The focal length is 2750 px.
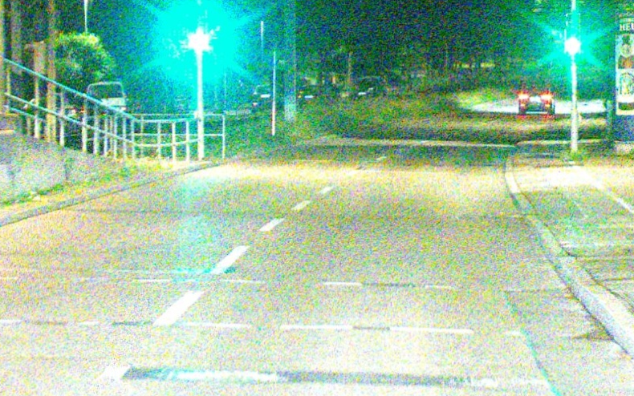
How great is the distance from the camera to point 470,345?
55.5ft

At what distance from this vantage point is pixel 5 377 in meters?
14.9

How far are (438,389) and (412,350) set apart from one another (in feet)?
6.86

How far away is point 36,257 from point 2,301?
5.35m

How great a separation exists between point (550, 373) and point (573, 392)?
3.03 ft

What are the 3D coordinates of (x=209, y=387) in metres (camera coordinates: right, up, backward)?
(-0.56, -0.98, -14.34)

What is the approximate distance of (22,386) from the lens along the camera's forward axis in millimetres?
14272

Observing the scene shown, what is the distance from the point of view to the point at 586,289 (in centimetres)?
2192

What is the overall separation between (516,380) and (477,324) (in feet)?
11.4

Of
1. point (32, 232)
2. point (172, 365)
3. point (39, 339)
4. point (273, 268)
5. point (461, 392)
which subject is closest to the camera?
point (461, 392)

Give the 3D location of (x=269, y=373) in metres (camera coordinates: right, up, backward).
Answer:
(-0.26, -0.95, -15.03)

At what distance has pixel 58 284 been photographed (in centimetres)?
2156

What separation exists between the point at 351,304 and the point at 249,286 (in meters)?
1.80

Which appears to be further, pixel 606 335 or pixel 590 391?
pixel 606 335

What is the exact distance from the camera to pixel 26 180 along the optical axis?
33.7 metres

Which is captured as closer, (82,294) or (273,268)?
(82,294)

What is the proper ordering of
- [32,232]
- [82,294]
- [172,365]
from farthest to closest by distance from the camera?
[32,232], [82,294], [172,365]

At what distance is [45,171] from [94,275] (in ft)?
39.7

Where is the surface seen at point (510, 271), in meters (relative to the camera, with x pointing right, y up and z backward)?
(1.71, -0.65, -24.38)

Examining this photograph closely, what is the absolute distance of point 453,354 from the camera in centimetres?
1632

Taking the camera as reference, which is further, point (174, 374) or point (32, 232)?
point (32, 232)

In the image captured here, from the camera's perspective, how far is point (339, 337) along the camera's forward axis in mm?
17351

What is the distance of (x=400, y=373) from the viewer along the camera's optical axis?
15.2m
